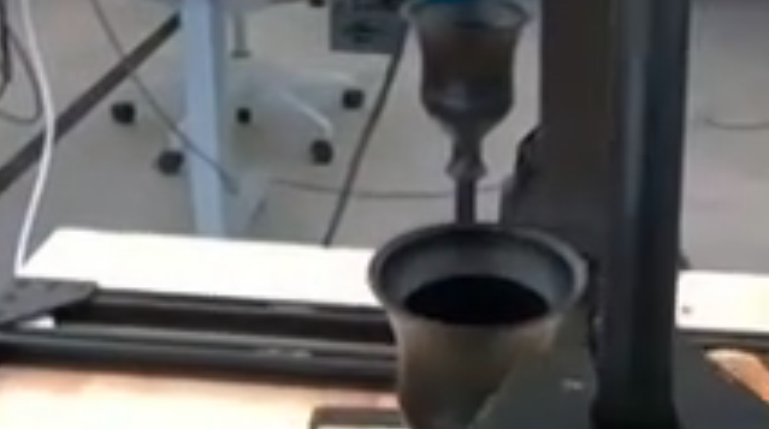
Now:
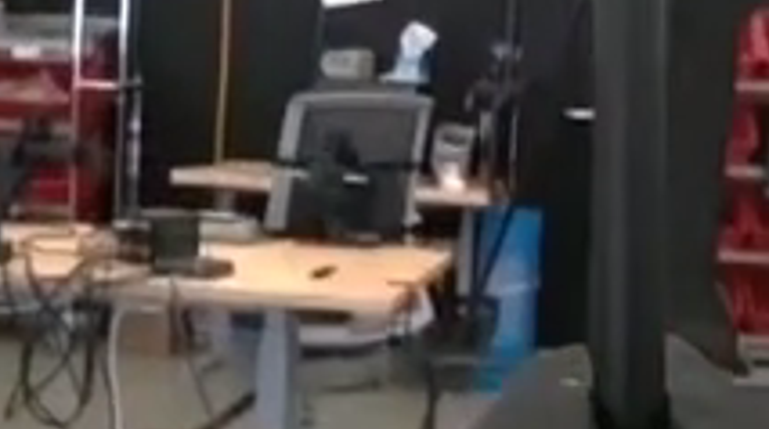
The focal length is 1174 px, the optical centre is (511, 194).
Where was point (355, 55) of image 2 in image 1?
out of view
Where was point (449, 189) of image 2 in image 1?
out of view
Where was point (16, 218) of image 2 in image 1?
out of view
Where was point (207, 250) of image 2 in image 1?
out of view
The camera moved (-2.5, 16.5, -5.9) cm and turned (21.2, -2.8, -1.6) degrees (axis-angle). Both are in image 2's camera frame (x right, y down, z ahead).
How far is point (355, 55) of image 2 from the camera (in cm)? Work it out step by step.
In image 1: out of view, so can't triangulate
Depth by eye ≈ 518.8 cm
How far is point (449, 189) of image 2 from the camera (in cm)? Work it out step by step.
In image 1: out of view, so can't triangulate
Depth by eye ≈ 473.7 cm
